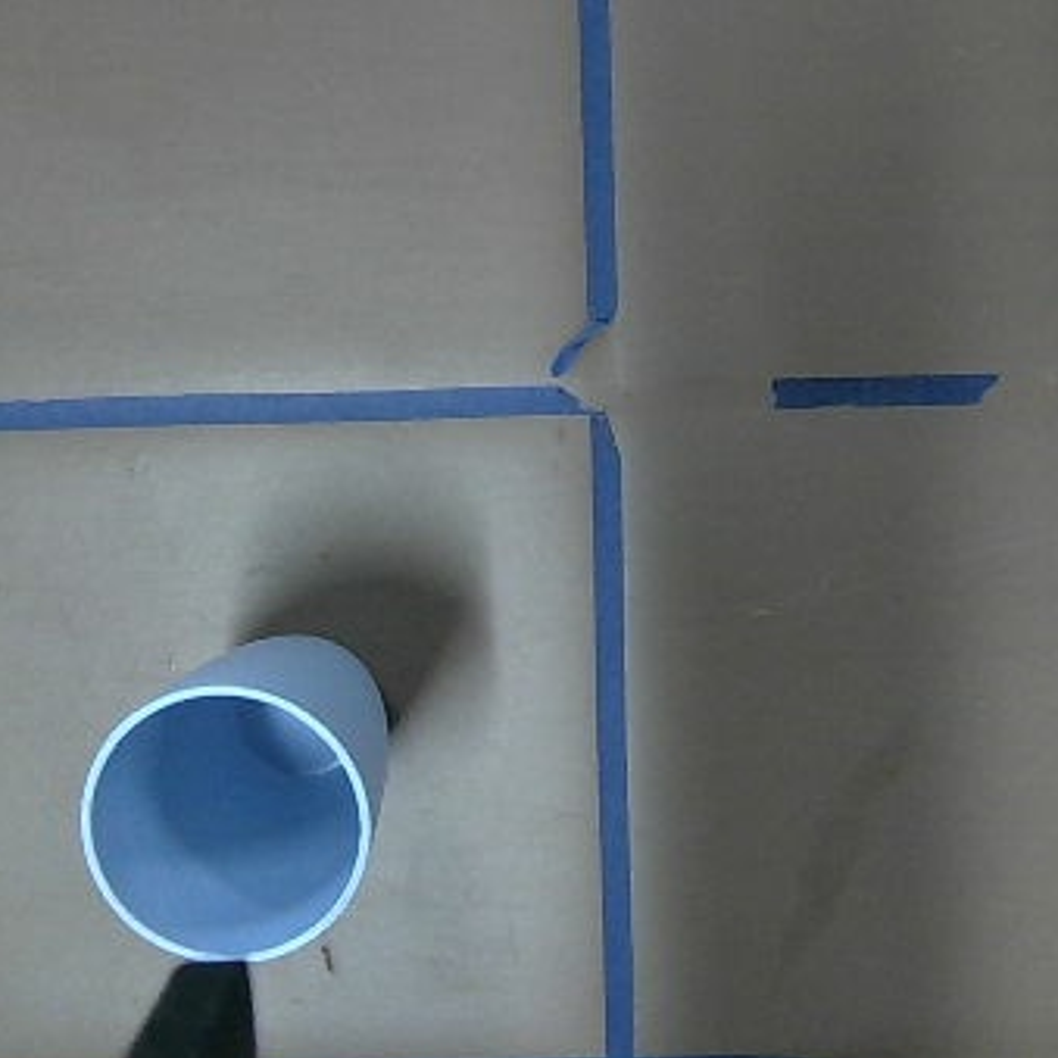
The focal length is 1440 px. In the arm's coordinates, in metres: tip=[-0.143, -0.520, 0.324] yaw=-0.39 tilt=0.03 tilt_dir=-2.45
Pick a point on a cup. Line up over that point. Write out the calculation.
Cup: pixel (232, 797)
Where the gripper would land: (641, 496)
Offset right in the image ≈ -0.136 m
Offset up in the image ≈ -0.096 m
Image right, in the arm's axes = (cos(yaw), sin(yaw)) = (cos(-0.39), sin(-0.39)) = (0.925, -0.380)
Image up, in the arm's axes = (-sin(yaw), cos(yaw)) = (0.380, 0.925)
Move = offset right · image right + offset up · image up = -0.136 · (0.925, -0.380) + (-0.096) · (0.380, 0.925) = (-0.162, -0.037) m
New position = tip + move = (-0.143, -0.520) + (-0.162, -0.037) = (-0.305, -0.557) m
Distance to move = √((-0.162)² + (-0.037)²) = 0.166 m
Lined up to begin with (within 0.02 m)? 0.166 ≥ 0.02, so no
